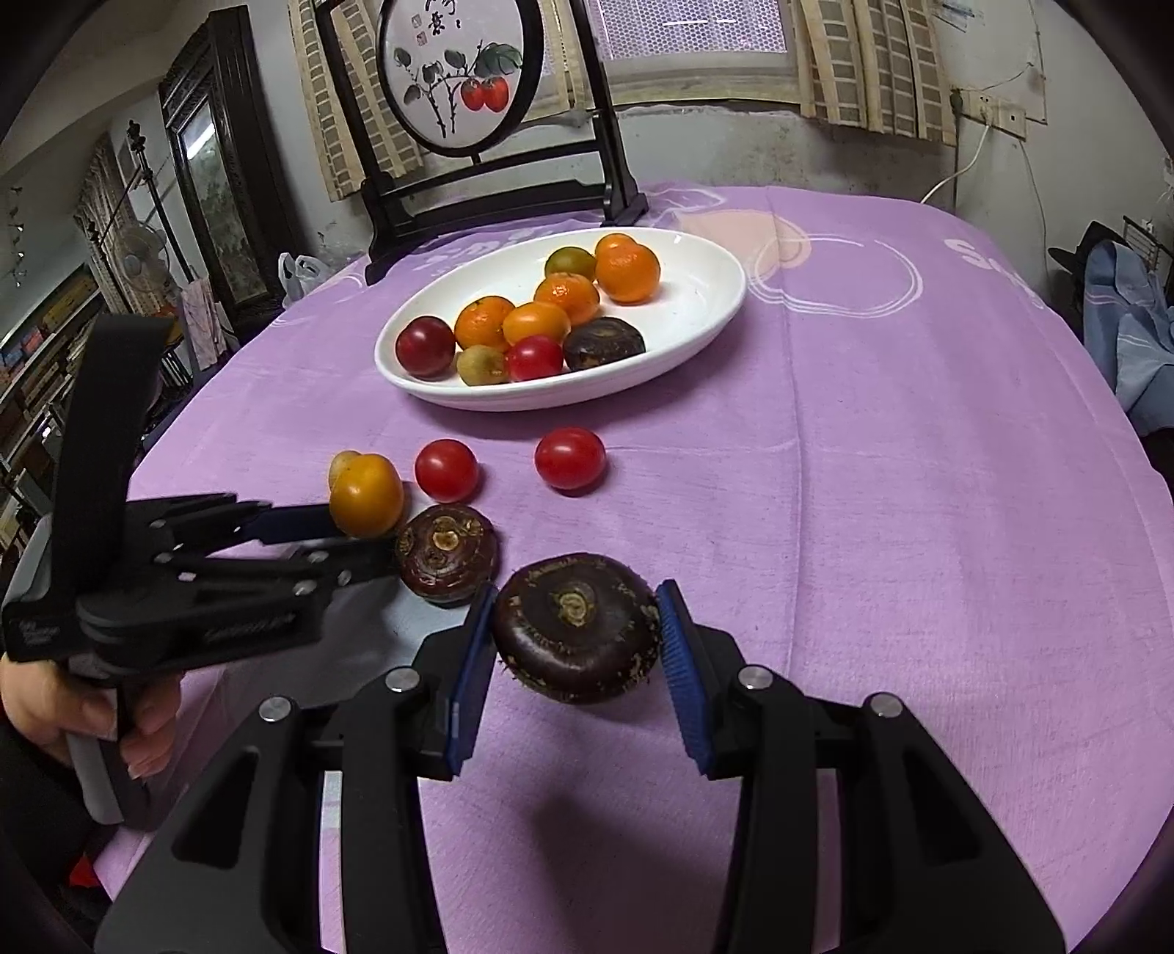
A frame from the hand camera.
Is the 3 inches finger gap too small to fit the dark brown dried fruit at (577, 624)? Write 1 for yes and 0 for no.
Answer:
0
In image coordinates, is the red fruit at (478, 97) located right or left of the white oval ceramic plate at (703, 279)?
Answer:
Left
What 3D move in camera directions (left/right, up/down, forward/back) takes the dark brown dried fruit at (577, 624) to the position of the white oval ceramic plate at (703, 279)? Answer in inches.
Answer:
Right: 3.5 inches, up: 7.0 inches, forward: 7.5 inches
